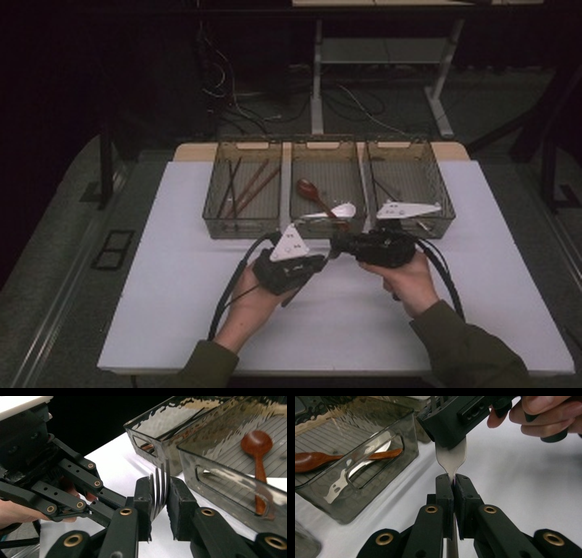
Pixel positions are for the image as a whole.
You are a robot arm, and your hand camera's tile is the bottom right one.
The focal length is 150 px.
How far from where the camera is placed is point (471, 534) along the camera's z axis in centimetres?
7.8

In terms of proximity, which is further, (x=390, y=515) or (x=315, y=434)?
(x=315, y=434)

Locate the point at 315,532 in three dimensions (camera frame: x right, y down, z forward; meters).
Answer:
(-0.141, 0.064, 0.167)

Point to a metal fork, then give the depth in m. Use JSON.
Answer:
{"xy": [451, 460], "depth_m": 0.113}

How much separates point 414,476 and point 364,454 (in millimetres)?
81

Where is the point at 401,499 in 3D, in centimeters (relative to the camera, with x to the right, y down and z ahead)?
(-4.9, 3.0, 19.3)

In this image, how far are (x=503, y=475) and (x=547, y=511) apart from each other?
70mm

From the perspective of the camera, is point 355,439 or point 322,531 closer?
point 322,531

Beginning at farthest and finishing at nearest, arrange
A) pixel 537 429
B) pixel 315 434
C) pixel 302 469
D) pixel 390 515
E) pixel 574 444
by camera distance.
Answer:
pixel 315 434
pixel 574 444
pixel 302 469
pixel 390 515
pixel 537 429

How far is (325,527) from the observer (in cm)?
17.0

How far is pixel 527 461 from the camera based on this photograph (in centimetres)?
23.4

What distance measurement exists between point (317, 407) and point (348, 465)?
0.27 metres

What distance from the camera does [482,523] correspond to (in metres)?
0.06

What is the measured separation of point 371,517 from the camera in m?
0.18

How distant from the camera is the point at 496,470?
22.3 centimetres

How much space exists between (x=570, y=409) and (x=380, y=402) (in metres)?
0.23

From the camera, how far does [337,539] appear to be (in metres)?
0.16

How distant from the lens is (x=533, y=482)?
0.21 metres
